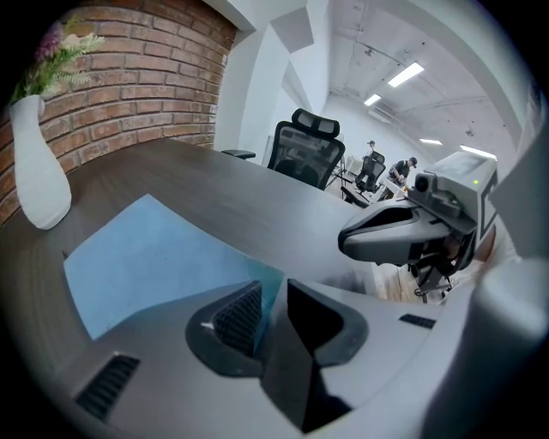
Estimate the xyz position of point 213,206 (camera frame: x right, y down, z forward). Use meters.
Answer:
(-0.099, -0.020, 0.195)

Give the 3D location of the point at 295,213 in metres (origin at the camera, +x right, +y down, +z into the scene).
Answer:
(0.039, -0.009, 0.242)

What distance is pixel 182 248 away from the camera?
0.426 ft

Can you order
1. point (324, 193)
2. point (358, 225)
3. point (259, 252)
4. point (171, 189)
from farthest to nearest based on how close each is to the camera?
point (324, 193)
point (171, 189)
point (259, 252)
point (358, 225)

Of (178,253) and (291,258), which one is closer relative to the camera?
(178,253)

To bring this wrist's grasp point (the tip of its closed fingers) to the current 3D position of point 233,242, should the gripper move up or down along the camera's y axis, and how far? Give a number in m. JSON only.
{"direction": "up", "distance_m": 0.024}

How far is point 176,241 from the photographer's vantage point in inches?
5.02

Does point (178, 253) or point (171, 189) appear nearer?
point (178, 253)

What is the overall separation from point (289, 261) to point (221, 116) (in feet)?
2.912

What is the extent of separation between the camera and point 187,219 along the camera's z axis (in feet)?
0.527

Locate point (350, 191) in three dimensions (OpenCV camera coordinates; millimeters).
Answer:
(372, -133, 577)

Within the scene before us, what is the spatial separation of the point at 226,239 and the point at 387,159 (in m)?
5.990

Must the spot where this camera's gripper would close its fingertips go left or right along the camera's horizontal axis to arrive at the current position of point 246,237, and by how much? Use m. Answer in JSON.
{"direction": "left", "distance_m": 0.046}

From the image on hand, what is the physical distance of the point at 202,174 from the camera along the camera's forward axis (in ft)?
0.851

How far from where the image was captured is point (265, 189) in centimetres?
28.0

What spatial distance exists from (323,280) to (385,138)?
5.974 metres

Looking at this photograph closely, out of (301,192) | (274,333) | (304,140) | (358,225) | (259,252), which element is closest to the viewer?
(274,333)

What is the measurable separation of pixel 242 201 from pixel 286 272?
141 mm

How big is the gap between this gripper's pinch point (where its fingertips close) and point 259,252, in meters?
0.056

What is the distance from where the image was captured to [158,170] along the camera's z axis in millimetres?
228

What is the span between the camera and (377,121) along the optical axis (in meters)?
3.260

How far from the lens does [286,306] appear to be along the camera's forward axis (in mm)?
117

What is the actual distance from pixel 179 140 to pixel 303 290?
31.38 inches

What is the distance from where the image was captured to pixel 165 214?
0.144 m

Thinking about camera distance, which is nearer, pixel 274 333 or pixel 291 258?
pixel 274 333

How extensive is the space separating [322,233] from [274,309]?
0.151 m

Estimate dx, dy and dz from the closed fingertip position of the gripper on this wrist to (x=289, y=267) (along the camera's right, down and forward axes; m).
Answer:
(0.010, 0.006, 0.043)
